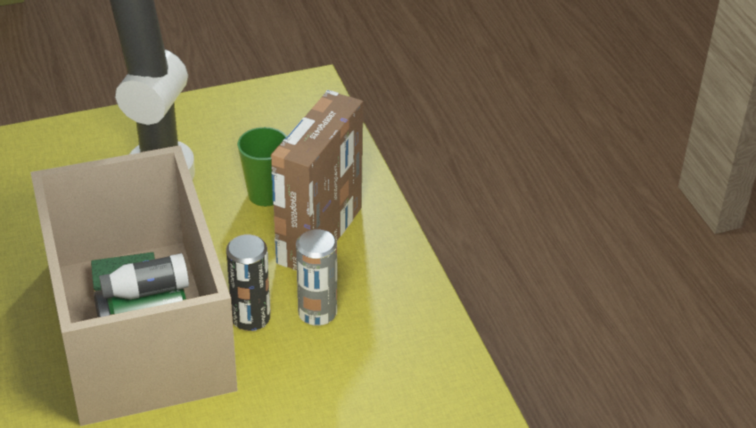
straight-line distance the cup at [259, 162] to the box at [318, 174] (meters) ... 0.16
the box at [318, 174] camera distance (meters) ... 1.80
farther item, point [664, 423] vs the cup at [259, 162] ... point [664, 423]
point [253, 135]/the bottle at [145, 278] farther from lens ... point [253, 135]
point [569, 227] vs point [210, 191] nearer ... point [210, 191]
